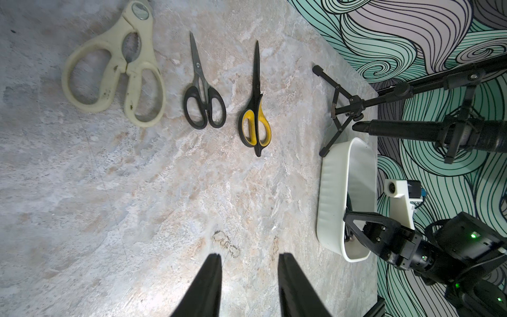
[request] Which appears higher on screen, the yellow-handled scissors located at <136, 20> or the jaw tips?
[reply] the yellow-handled scissors located at <136, 20>
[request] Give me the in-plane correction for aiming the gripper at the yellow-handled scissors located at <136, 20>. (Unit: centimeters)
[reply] left 11.8, then up 12.7
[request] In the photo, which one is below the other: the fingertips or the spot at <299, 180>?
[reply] the fingertips
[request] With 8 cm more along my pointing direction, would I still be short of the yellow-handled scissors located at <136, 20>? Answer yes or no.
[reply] yes
